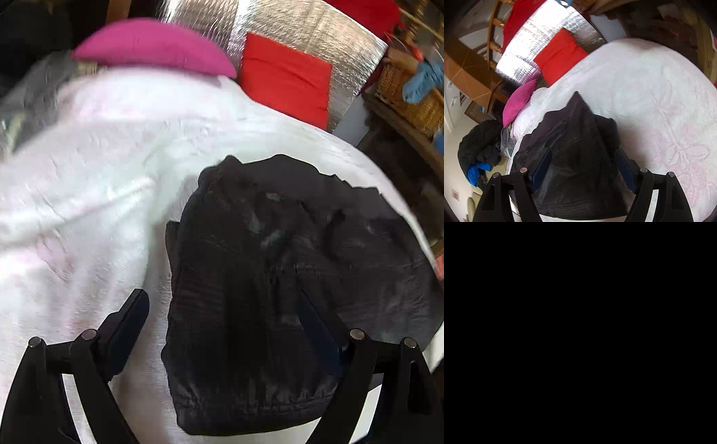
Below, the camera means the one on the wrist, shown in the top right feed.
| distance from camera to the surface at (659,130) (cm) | 15 |
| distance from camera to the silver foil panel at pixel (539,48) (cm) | 74 |
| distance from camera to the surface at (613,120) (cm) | 21 |
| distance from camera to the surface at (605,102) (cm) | 27 |
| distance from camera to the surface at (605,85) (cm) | 30 |
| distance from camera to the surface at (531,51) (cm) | 75 |
